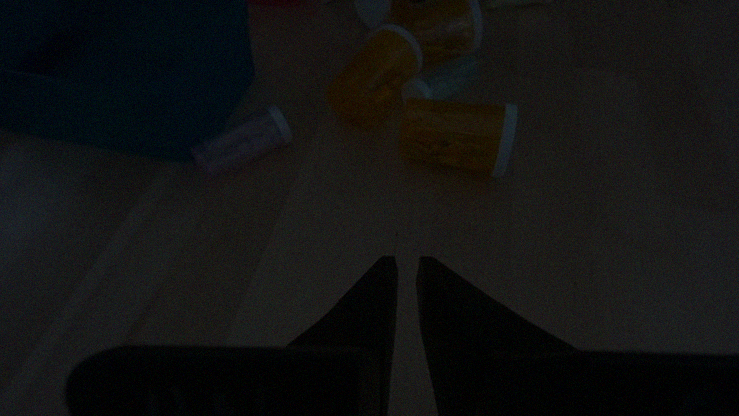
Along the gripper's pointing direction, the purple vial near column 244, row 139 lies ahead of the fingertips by 0.15 m.
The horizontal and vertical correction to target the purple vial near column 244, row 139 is 0.09 m to the left and 0.02 m up.
